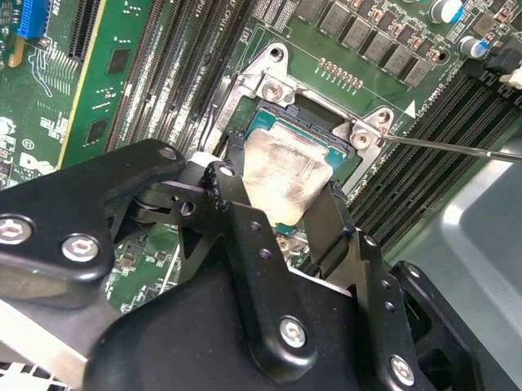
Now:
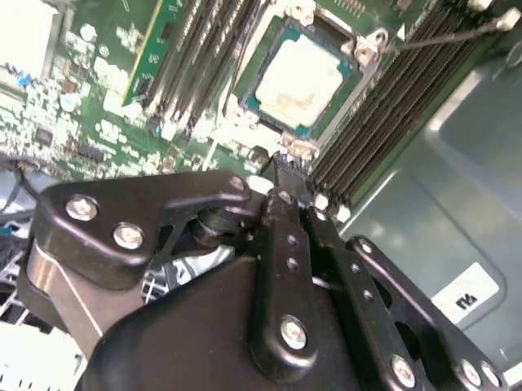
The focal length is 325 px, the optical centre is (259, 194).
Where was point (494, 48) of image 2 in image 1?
out of view
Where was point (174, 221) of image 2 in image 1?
on the gripper
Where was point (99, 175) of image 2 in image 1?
hidden
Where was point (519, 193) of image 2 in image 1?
out of view
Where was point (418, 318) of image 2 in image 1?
on the gripper
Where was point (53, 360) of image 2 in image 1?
out of view
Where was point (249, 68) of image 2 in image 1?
hidden
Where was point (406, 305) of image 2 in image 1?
on the gripper
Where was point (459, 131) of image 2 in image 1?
[487, 233]
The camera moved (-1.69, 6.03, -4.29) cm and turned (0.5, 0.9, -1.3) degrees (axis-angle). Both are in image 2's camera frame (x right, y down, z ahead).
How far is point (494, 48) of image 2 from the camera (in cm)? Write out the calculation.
Same point in image 1: out of view, so can't triangulate
Estimated depth ≈ 19.1 cm
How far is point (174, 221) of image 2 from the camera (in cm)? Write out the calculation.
Same point in image 1: it moves with the camera, so can't triangulate
Estimated depth ≈ 9.3 cm
